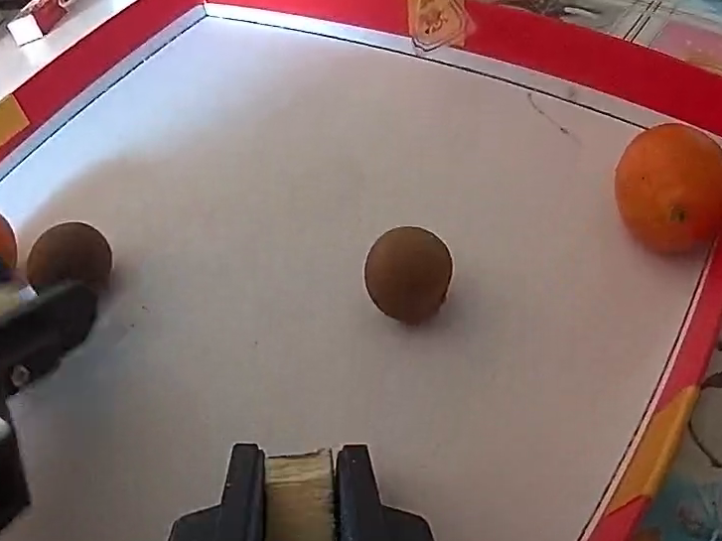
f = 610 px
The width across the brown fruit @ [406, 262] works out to 0.021 m.
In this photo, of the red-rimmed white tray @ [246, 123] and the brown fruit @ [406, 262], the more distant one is the red-rimmed white tray.
